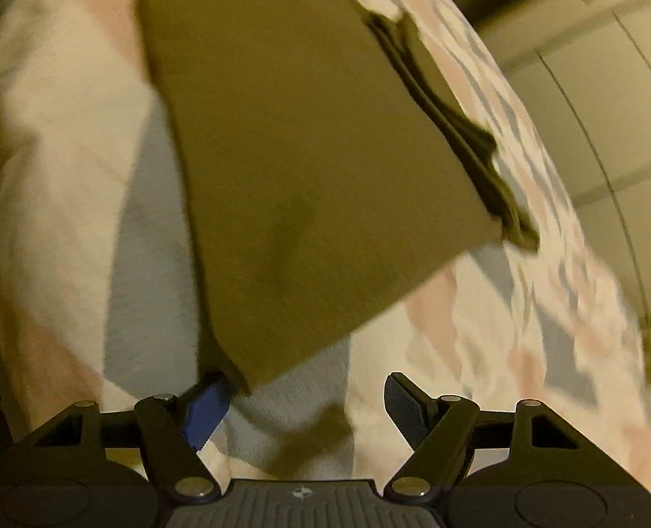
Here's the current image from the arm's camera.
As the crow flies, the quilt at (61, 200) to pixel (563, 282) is 756 millimetres.
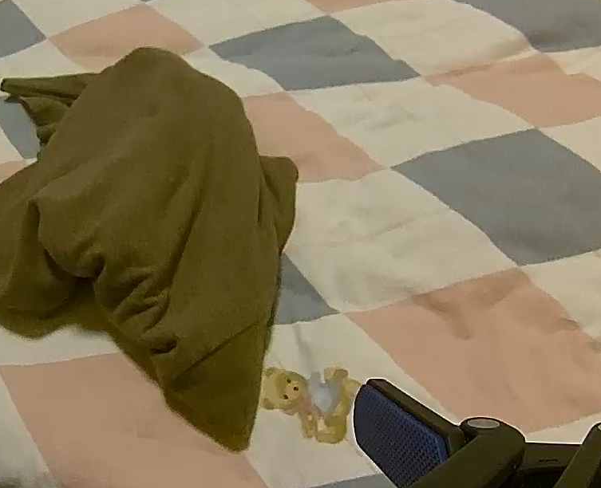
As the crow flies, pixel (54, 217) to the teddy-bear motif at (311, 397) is 159 millimetres.
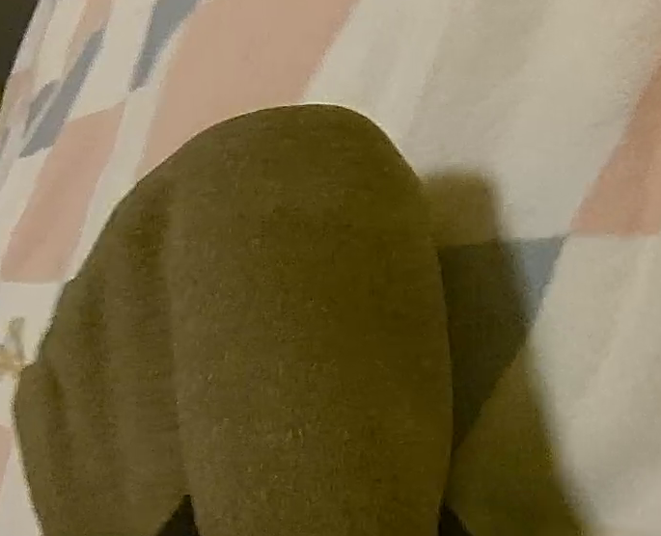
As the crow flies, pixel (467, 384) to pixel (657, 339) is 46 millimetres.
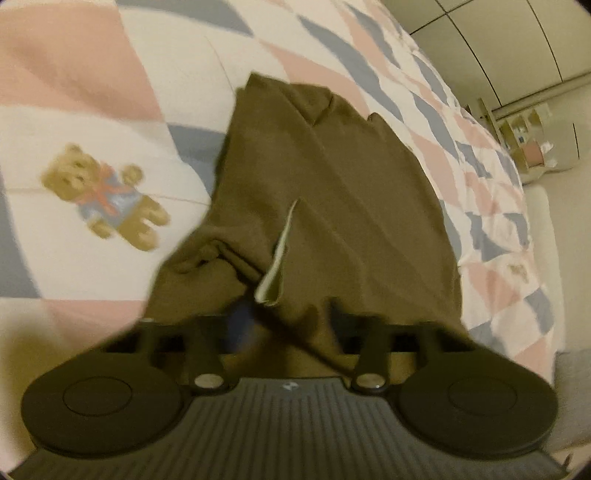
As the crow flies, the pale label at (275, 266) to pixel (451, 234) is 360 millimetres.
